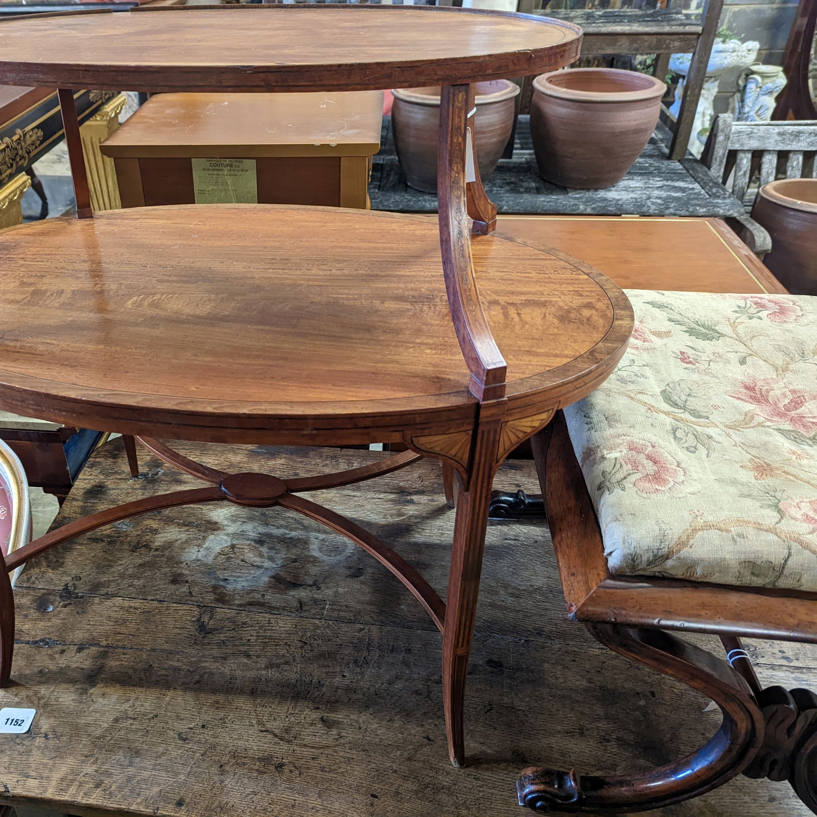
Question: Distance of the wooden tabletop surface near 256,324 from the lens?
A. 0.65m B. 1.09m
Answer: B

Question: Which has more distance from the camera: the curved table leg near 467,572 or the large clay pot near 591,124?
A. the large clay pot B. the curved table leg
Answer: A

Question: What's the depth to the spot at 184,624?
A. 2.28m B. 0.83m C. 1.38m D. 0.50m
Answer: C

Question: closest to cam between the spot at 815,233 and the spot at 148,588?
A. the spot at 148,588 B. the spot at 815,233
Answer: A

